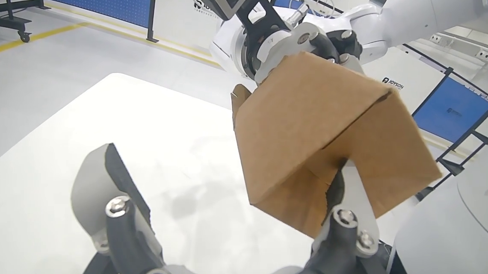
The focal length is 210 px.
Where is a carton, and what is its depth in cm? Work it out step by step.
Pixel: (315, 134)
Opposite edges: (245, 185), (400, 98)
Size in the image = √((400 − 245)² + (185 − 98)²) = 178 px
Real size ≈ 7.9 cm
Depth = focal length × real size / size in the image = 210 × 7.9 / 178 = 9.3 cm
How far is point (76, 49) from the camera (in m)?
1.95
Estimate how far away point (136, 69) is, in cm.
203.5
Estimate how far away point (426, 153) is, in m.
0.09
